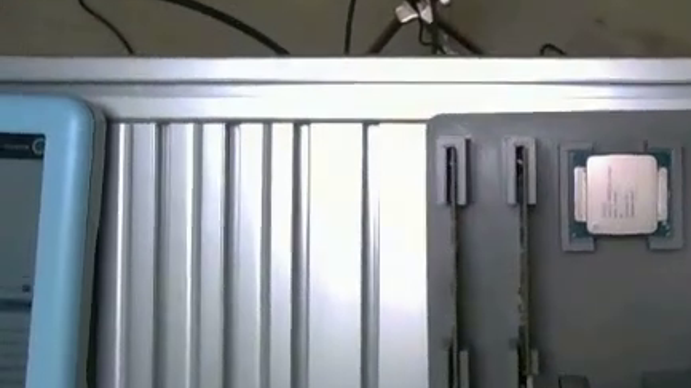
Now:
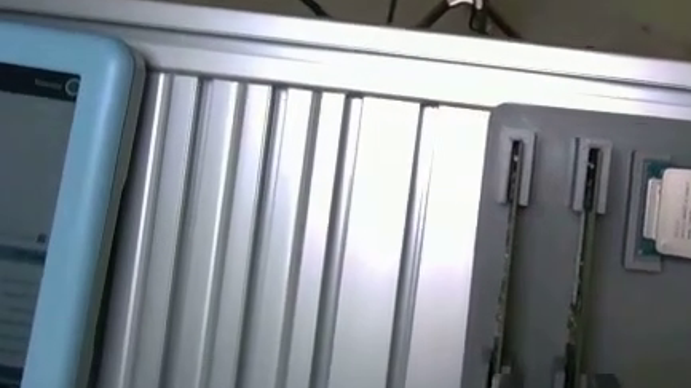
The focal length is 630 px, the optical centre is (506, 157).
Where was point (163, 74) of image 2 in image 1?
[123, 124]
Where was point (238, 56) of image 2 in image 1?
[191, 100]
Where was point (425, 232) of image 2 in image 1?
[380, 240]
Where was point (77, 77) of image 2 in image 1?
[42, 136]
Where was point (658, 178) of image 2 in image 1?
[582, 166]
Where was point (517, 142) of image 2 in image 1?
[450, 149]
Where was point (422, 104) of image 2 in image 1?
[364, 124]
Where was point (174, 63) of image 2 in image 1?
[132, 112]
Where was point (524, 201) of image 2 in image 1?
[462, 201]
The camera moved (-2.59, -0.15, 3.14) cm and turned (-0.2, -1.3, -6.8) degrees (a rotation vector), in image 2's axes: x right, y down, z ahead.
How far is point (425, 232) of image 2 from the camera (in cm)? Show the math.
In image 1: (380, 240)
Lens distortion: small
With the camera's turn undone = (380, 240) rotated by (0.2, 1.3, 6.8) degrees = (386, 223)
Parallax in x = 386 - 425 = -39 px
Pixels from centre = 386 - 506 = -120 px
Depth = (focal length * move right - pixels from centre * move ahead) / parallax = (630 * (-2.59) - (-120) * 3.14) / (-39) = (-1631.7 - (-376.8)) / (-39) = -1254.9 / (-39) = 32.2 cm
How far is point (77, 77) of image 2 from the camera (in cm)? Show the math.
In image 1: (42, 136)
Lens distortion: small
With the camera's turn undone = (42, 136) rotated by (0.2, 1.3, 6.8) degrees = (69, 81)
Parallax in x = 69 - 77 = -8 px, too small to triangulate
Depth by eye: about 29.6 cm
